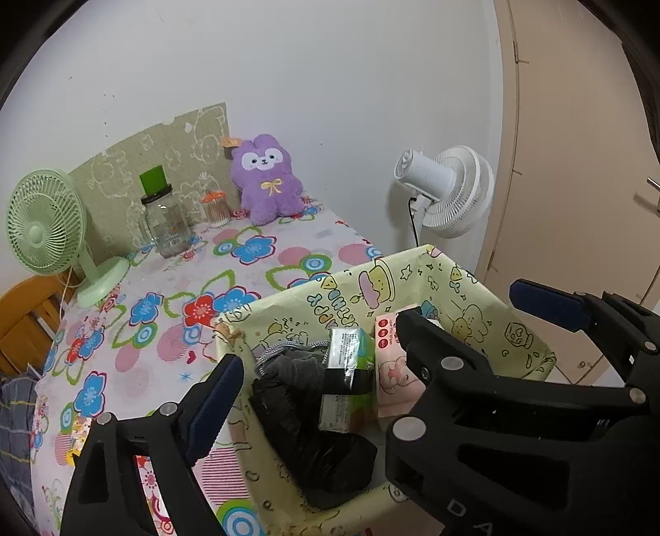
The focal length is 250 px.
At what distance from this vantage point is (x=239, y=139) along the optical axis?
1.596ft

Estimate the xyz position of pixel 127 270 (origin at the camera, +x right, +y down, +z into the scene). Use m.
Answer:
(-0.463, -0.041, 0.434)

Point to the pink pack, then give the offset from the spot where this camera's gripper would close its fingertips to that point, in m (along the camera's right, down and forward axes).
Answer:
(390, 371), offset (0.043, 0.027, 0.047)

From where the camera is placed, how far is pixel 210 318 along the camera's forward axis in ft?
0.999

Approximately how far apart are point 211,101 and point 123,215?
345 millimetres

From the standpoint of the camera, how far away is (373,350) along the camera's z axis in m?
0.184

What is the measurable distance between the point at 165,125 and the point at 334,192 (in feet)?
1.618

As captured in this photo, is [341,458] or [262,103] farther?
[262,103]

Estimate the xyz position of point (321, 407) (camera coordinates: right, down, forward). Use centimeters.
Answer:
(-0.8, 7.6, 15.1)

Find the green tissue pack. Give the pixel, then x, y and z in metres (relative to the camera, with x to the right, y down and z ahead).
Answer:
[345, 384], at (0.008, 0.061, 0.154)

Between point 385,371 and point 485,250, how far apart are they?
3.979 ft

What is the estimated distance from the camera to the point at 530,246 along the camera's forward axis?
0.832 meters

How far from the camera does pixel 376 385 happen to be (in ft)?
0.585

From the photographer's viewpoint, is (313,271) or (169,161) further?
(169,161)

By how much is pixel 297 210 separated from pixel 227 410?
47.2cm

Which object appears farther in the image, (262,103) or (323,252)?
(262,103)

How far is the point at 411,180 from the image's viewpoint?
589 millimetres

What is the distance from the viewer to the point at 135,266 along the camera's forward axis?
0.441 metres

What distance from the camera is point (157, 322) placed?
0.305 metres
